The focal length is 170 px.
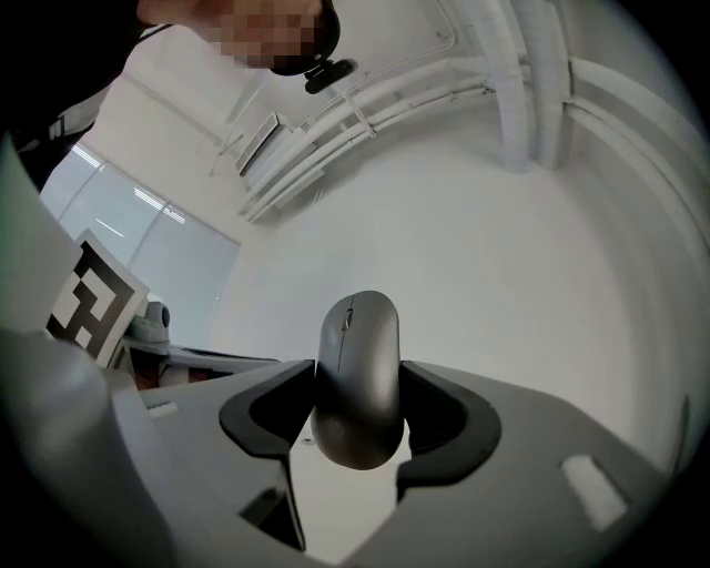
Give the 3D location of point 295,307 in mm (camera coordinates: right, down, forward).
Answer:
(-447, 207, 1153)

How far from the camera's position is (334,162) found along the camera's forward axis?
1810mm

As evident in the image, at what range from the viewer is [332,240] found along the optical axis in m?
1.224

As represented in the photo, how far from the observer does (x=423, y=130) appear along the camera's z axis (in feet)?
3.877

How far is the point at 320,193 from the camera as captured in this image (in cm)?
176.7

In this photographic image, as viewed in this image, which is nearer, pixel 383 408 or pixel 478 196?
pixel 383 408

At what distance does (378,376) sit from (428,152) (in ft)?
4.786

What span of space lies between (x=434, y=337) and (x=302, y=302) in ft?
2.868

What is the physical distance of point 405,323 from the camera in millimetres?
677

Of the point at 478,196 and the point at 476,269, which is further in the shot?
the point at 478,196

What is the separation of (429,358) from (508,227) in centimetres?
64.1

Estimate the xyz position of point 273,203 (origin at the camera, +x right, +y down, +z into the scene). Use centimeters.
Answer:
(-104.1, -93.4, 183.6)

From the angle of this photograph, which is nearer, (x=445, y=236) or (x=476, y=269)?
(x=476, y=269)

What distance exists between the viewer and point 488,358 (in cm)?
44.9

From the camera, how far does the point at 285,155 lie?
1.337 metres

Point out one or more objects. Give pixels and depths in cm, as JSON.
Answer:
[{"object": "computer mouse", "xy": [357, 377], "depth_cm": 9.0}]

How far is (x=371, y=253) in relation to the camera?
3.106 feet

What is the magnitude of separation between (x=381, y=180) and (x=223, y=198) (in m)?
2.153
